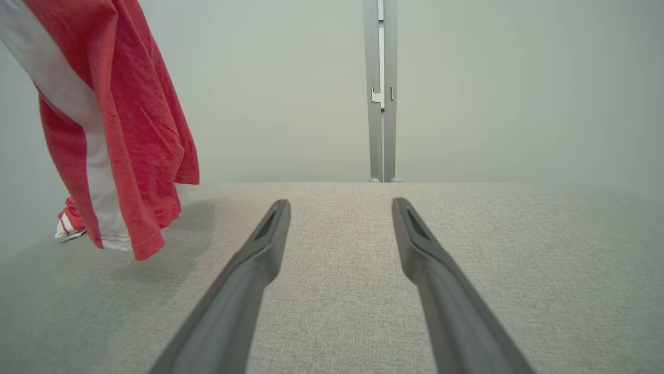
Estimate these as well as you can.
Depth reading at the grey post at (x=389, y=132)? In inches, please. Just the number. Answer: 28.9
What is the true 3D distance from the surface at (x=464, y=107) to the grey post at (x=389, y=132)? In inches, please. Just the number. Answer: 7.8
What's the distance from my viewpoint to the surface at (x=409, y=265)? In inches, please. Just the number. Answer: 3.4
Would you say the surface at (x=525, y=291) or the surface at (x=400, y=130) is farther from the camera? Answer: surface at (x=400, y=130)
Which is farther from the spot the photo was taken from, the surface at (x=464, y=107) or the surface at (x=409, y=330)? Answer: surface at (x=464, y=107)
